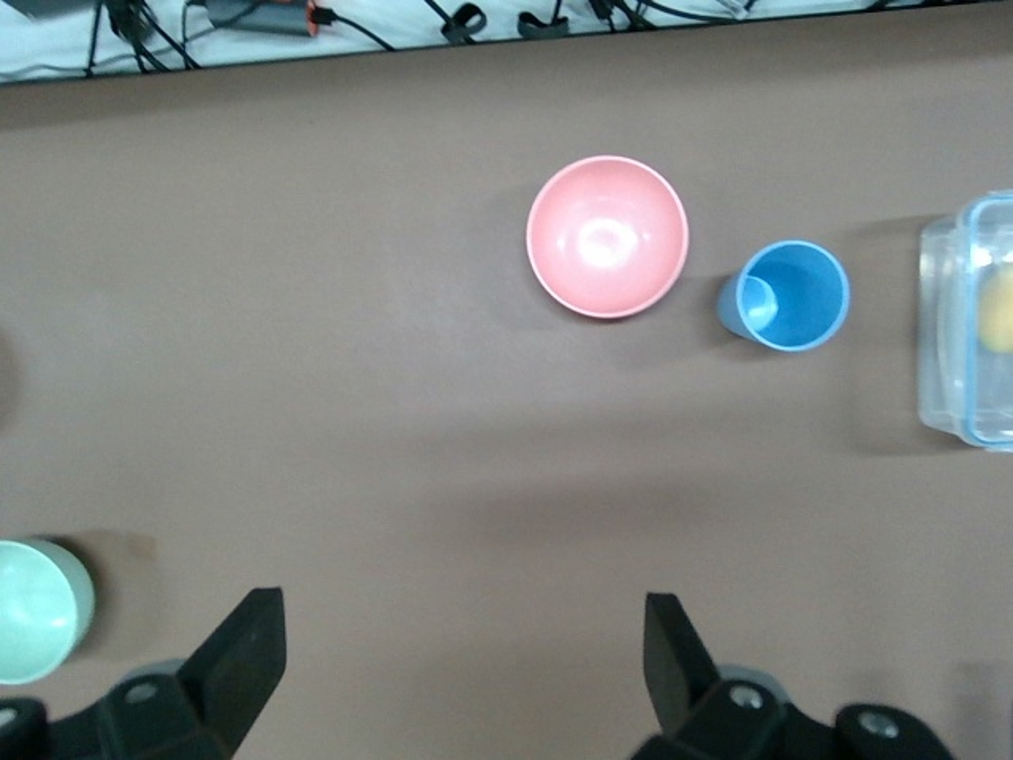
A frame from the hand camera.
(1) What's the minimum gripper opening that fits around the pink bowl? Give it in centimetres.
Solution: The real-world width of the pink bowl is close to 13.7 cm.
